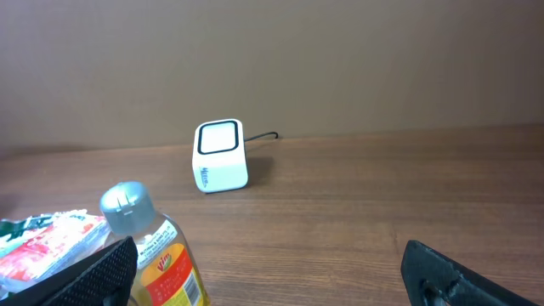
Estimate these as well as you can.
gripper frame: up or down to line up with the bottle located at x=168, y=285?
down
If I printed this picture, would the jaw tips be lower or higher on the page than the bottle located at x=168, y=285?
higher
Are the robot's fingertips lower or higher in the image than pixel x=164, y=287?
higher
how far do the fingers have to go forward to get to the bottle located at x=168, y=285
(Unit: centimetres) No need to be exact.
7
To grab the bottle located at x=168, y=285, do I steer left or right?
left
